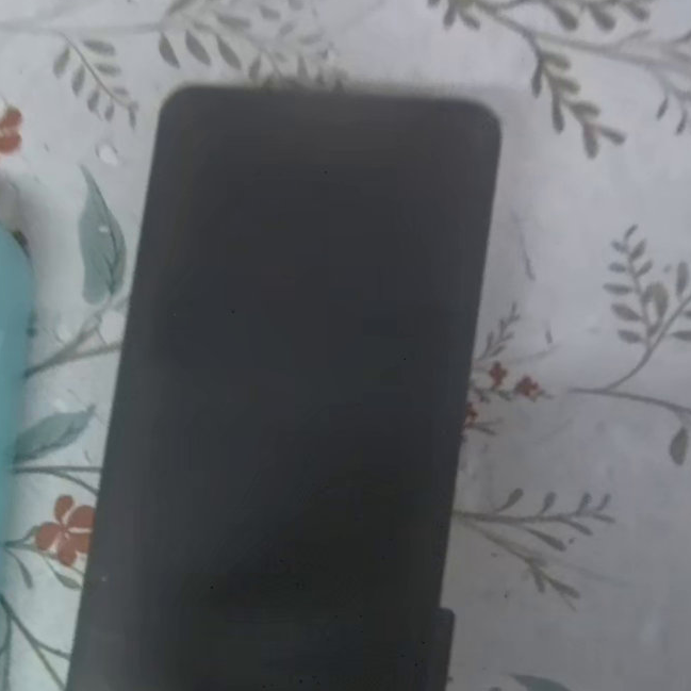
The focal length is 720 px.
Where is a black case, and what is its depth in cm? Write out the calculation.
Pixel: (257, 668)
Edges: (87, 576), (449, 636)
Apparent size = √((449 - 87)² + (636 - 576)²) = 367 px
Physical size ≈ 7.2 cm
Depth = focal length × physical size / apparent size = 720 × 7.2 / 367 = 14.1 cm
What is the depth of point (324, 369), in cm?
14.3
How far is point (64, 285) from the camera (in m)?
0.179
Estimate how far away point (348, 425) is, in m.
0.141
